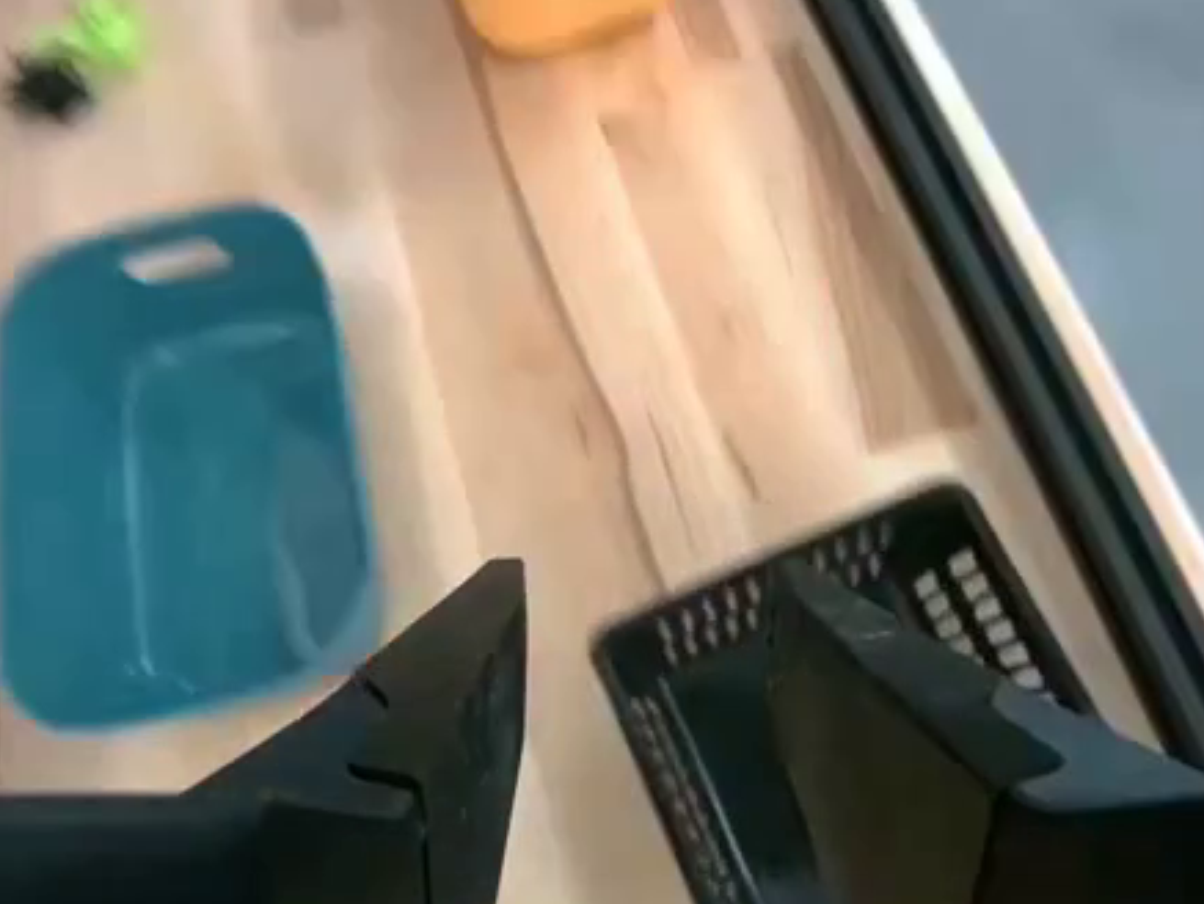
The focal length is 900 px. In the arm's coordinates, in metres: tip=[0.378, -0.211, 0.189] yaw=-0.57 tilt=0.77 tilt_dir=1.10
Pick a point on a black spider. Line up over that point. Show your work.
Black spider: pixel (50, 89)
Where the gripper would land: (666, 741)
Error right in the image ≈ -0.252 m
Error up in the image ≈ 0.266 m
Image right, in the arm's axes = (cos(yaw), sin(yaw)) = (cos(-0.57), sin(-0.57)) = (0.842, -0.540)
Image up, in the arm's axes = (-sin(yaw), cos(yaw)) = (0.540, 0.842)
Move = error right × image right + error up × image up = -0.252 × (0.842, -0.540) + 0.266 × (0.540, 0.842) = (-0.069, 0.360) m
Target = tip + move = (0.378, -0.211) + (-0.069, 0.360) = (0.309, 0.149) m
Distance to move = √((-0.069)² + 0.360²) = 0.367 m
Already lined up (within 0.02 m)? 0.367 ≥ 0.02, so no
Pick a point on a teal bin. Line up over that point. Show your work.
Teal bin: pixel (185, 560)
Where the gripper would land: (666, 741)
Error right in the image ≈ -0.162 m
Error up in the image ≈ 0.061 m
Image right, in the arm's axes = (cos(yaw), sin(yaw)) = (cos(-0.57), sin(-0.57)) = (0.842, -0.540)
Image up, in the arm's axes = (-sin(yaw), cos(yaw)) = (0.540, 0.842)
Move = error right × image right + error up × image up = -0.162 × (0.842, -0.540) + 0.061 × (0.540, 0.842) = (-0.103, 0.139) m
Target = tip + move = (0.378, -0.211) + (-0.103, 0.139) = (0.275, -0.072) m
Distance to move = √((-0.103)² + 0.139²) = 0.173 m
Already lined up (within 0.02 m)? 0.173 ≥ 0.02, so no
